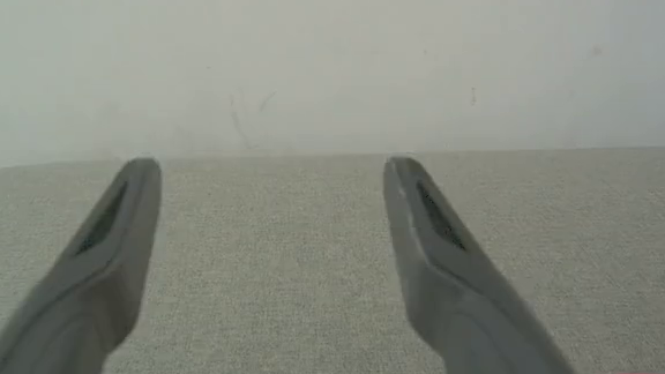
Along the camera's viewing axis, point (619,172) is 45cm out.
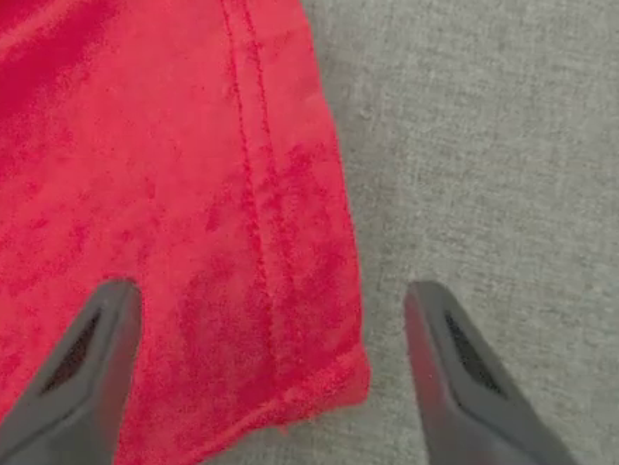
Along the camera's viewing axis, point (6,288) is 14cm out.
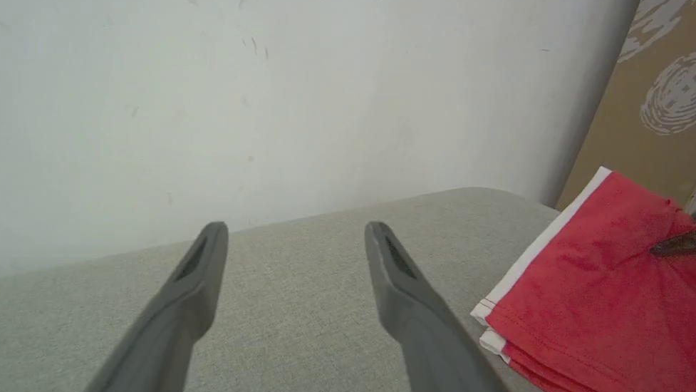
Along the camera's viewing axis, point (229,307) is 27cm out.
